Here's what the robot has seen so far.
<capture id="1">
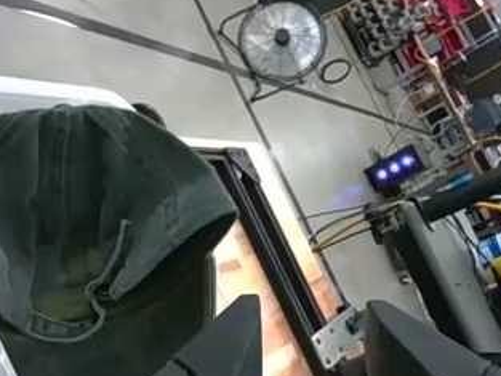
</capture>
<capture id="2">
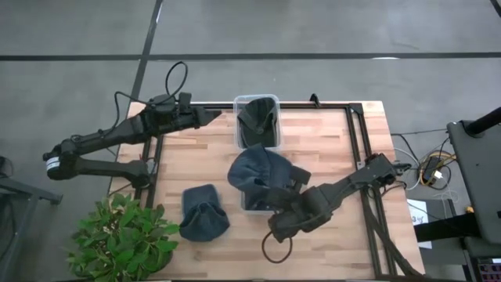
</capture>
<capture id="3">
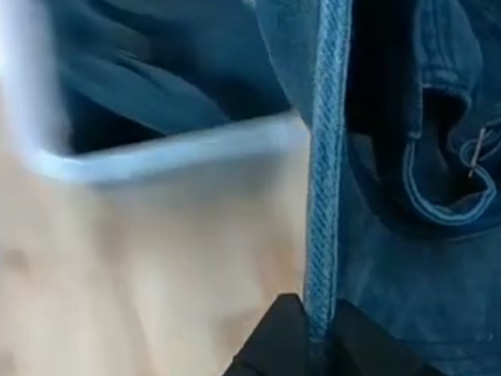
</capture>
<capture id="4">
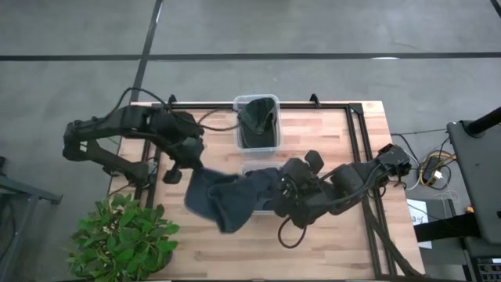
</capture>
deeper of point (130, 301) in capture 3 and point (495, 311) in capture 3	point (130, 301) in capture 3
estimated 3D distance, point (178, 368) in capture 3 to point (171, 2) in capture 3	1 foot
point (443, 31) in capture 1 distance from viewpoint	15 feet
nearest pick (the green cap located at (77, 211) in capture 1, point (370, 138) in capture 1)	the green cap located at (77, 211) in capture 1
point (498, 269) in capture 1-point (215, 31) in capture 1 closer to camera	point (498, 269) in capture 1
